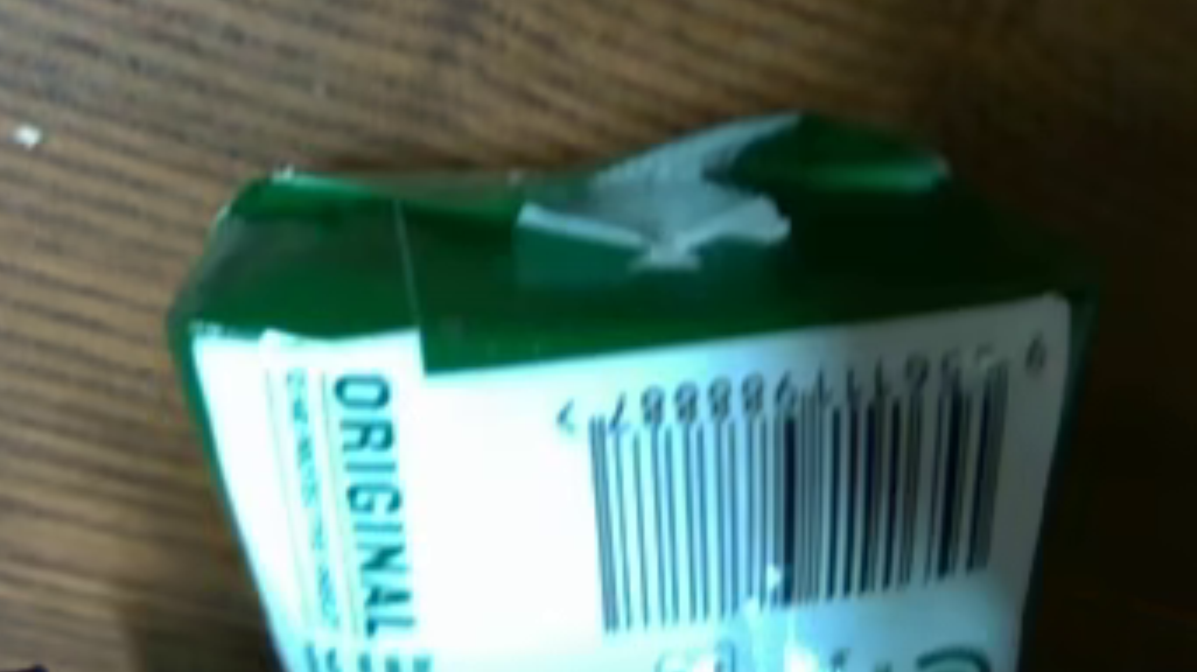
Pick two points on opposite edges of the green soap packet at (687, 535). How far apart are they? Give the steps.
Actual span ≈ 5.1 cm
Opposite edges: (238, 541), (1036, 531)
Span in pixels = sqrt((1036 - 238)^2 + (541 - 531)^2) = 798 px
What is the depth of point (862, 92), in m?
0.088
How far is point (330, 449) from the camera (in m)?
0.065
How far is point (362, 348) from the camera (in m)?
0.062
